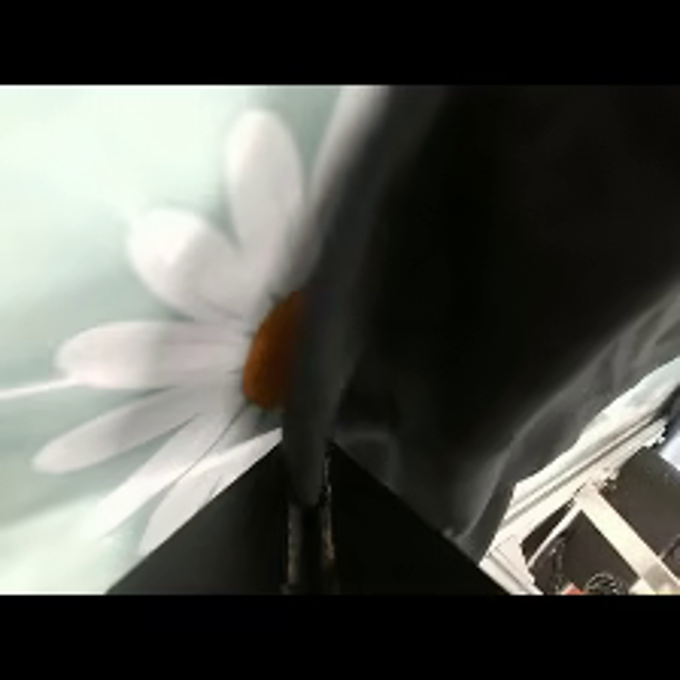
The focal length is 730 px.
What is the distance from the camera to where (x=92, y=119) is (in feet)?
0.301

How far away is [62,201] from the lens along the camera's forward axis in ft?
0.315

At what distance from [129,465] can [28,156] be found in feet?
0.231

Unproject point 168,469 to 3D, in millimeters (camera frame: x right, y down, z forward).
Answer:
(-31, 24, 152)

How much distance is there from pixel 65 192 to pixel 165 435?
0.200 ft

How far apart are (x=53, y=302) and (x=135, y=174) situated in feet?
0.073

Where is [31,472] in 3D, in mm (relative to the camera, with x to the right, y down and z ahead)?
(-49, 21, 126)

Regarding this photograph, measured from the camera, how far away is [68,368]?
116 mm

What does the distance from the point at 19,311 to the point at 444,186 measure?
87 millimetres

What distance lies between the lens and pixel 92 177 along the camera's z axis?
3.80 inches

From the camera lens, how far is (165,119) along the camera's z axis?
9.8cm

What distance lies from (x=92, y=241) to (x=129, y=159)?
1.3 cm

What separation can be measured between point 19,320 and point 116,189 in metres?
0.023

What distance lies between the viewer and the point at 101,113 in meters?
0.092

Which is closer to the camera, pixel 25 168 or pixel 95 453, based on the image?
pixel 25 168

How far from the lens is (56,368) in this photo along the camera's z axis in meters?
0.114

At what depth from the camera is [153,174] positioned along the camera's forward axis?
10.2 cm

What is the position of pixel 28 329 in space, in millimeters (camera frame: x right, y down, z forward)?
(-42, -3, 106)

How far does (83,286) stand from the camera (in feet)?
0.352
